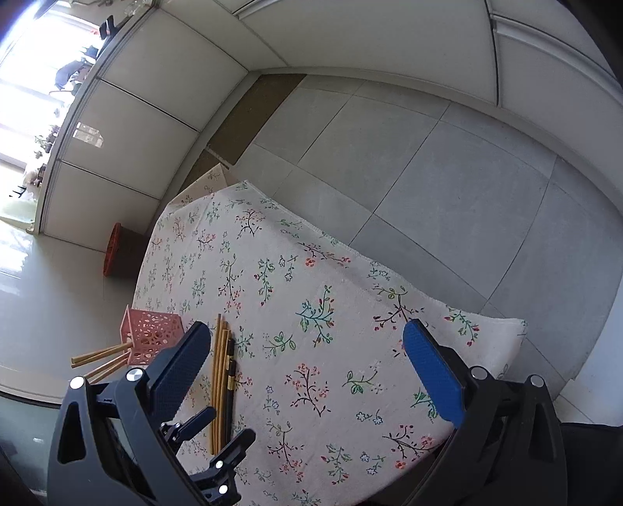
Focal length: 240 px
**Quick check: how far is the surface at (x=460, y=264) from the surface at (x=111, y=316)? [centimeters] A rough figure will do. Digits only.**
118

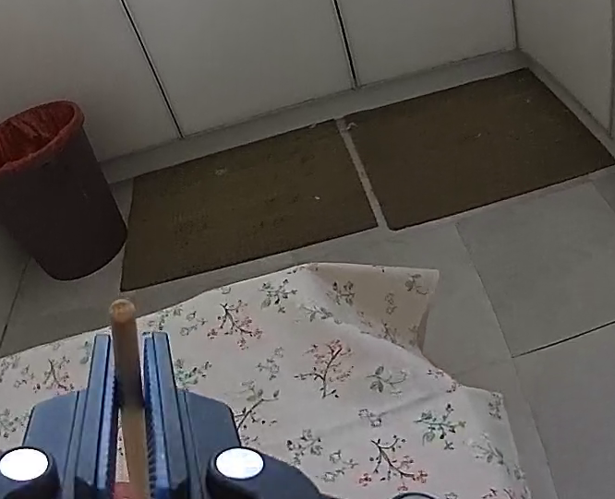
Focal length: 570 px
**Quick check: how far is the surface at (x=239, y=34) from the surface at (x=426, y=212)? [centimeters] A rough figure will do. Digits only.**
50

